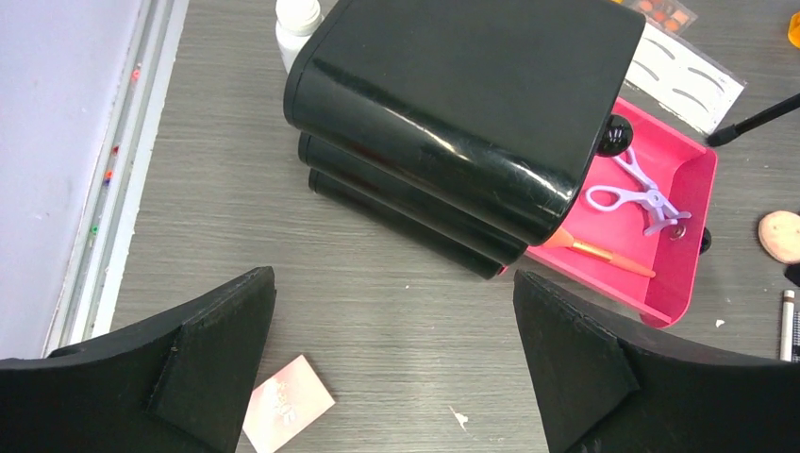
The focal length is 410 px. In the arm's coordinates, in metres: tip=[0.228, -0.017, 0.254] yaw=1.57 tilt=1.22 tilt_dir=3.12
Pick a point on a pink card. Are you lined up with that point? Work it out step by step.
Pink card: at (290, 400)
Where the gripper would land if it went straight down: (378, 337)
Offset right in the image ≈ -0.075 m
Offset up in the image ≈ -0.055 m
Image right, in the arm's axes = (cos(yaw), sin(yaw)) = (cos(1.57), sin(1.57)) = (0.001, 1.000)
Image up, in the arm's axes = (-sin(yaw), cos(yaw)) = (-1.000, 0.001)
Move = offset right × image right + offset up × image up = -0.075 × (0.001, 1.000) + (-0.055) × (-1.000, 0.001) = (0.055, -0.075) m
Target = tip + move = (0.228, -0.017) + (0.055, -0.075) = (0.283, -0.092) m
Length of the move = √(0.055² + (-0.075)²) = 0.093 m
Lined up (within 0.02 m)? 0.093 ≥ 0.02, so no
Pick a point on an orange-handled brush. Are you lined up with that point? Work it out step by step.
Orange-handled brush: at (624, 261)
Where the gripper would land if it went straight down: (378, 337)
Offset right in the image ≈ 0.210 m
Offset up in the image ≈ 0.059 m
Image right, in the arm's axes = (cos(yaw), sin(yaw)) = (cos(1.57), sin(1.57)) = (0.001, 1.000)
Image up, in the arm's axes = (-sin(yaw), cos(yaw)) = (-1.000, 0.001)
Move = offset right × image right + offset up × image up = 0.210 × (0.001, 1.000) + 0.059 × (-1.000, 0.001) = (-0.059, 0.210) m
Target = tip + move = (0.228, -0.017) + (-0.059, 0.210) = (0.169, 0.193) m
Length of the move = √((-0.059)² + 0.210²) = 0.218 m
Lined up (within 0.02 m)? 0.218 ≥ 0.02, so no
